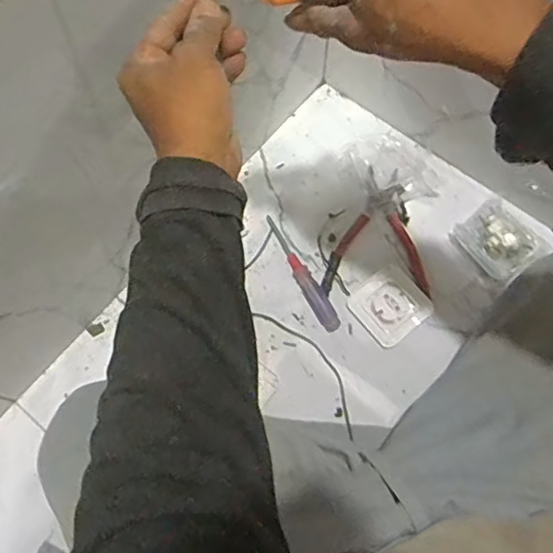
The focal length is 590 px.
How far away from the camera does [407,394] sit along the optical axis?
0.704m

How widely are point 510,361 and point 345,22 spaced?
0.389 meters

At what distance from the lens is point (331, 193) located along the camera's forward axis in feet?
2.595

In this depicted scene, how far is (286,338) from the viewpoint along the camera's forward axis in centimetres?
73.0

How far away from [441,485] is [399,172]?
42.5 cm

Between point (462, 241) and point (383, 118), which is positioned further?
point (383, 118)

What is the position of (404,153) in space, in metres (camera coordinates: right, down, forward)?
(0.173, -0.167, 0.796)

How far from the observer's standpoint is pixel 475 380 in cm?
60.9

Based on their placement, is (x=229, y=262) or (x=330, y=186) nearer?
(x=229, y=262)

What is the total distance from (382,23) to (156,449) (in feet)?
0.898

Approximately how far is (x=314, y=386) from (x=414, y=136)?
37.2 centimetres

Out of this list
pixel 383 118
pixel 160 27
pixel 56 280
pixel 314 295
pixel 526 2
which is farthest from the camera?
pixel 383 118

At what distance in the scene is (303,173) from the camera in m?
0.807

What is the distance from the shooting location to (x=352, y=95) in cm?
83.3

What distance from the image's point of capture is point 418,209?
784mm

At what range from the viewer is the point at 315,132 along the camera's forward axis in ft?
2.737

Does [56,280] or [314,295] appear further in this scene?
[314,295]

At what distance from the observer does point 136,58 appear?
15.40 inches

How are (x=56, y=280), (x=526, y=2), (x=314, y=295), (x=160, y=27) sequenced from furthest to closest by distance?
1. (x=314, y=295)
2. (x=56, y=280)
3. (x=160, y=27)
4. (x=526, y=2)

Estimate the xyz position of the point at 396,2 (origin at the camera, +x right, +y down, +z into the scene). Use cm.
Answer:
(6.9, -15.9, 33.7)

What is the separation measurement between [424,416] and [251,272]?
0.286 meters

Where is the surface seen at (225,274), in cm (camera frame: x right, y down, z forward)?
(-3.1, -0.2, 36.0)

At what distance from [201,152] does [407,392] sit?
0.449 meters
